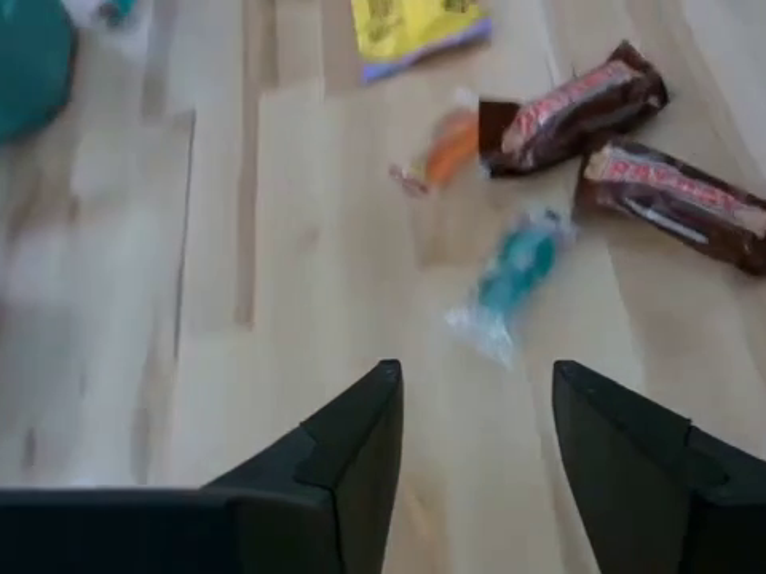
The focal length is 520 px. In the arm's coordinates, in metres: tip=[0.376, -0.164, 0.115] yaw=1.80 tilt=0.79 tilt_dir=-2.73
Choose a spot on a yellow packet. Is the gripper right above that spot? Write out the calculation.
Yellow packet: at (407, 29)
Spot straight below the gripper: (509, 451)
Gap right in the image: about -0.043 m
Gap up in the image: about 0.234 m
Image right, in the arm's axes = (cos(yaw), sin(yaw)) = (cos(1.80), sin(1.80)) = (-0.227, 0.974)
Image up, in the arm's axes = (-sin(yaw), cos(yaw)) = (-0.974, -0.227)
Move = gap right * image right + gap up * image up = -0.043 * (-0.227, 0.974) + 0.234 * (-0.974, -0.227) = (-0.218, -0.095) m
New position = tip + move = (0.376, -0.164) + (-0.218, -0.095) = (0.158, -0.259) m
Length of the move = sqrt((-0.218)^2 + (-0.095)^2) = 0.238 m
Lined up (within 0.02 m)? 0.238 >= 0.02, so no
